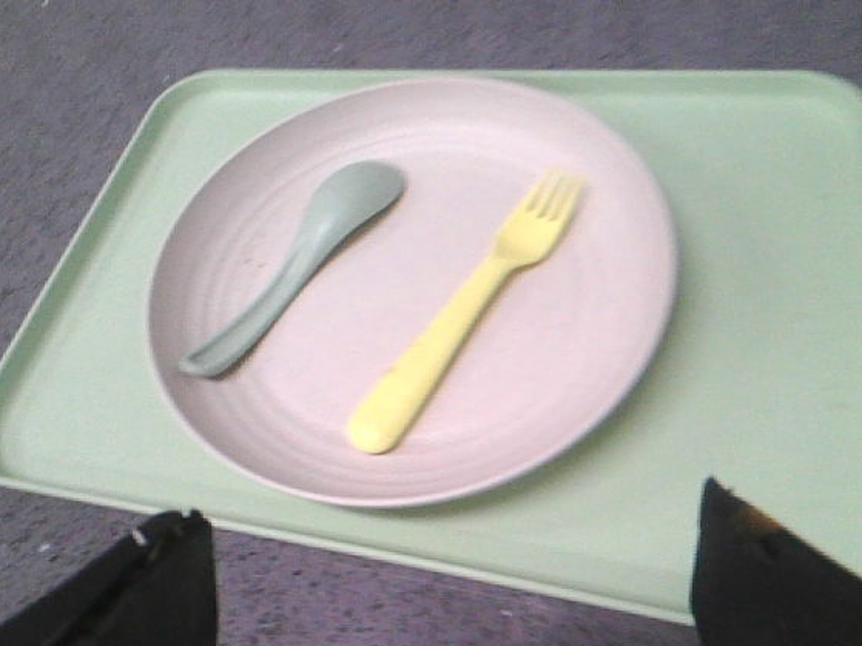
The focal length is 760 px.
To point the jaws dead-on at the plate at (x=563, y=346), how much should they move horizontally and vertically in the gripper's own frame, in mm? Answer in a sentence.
Aligning the claw with the plate at (x=563, y=346) in gripper coordinates takes 50 mm right and 37 mm down.

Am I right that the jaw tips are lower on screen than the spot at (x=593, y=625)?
No.

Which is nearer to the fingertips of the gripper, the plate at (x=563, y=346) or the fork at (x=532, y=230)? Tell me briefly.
the plate

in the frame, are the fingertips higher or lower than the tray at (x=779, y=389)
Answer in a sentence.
In the frame, the fingertips appear lower than the tray at (x=779, y=389).

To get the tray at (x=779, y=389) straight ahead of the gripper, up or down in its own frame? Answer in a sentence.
In gripper coordinates, the vertical direction toward the tray at (x=779, y=389) is down.

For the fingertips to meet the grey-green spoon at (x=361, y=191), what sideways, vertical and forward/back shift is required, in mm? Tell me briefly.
Should be 39 mm left, 16 mm up and 266 mm forward.

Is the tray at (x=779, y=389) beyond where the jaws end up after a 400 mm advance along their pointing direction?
no

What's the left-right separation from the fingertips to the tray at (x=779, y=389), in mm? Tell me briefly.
126 mm right, approximately.

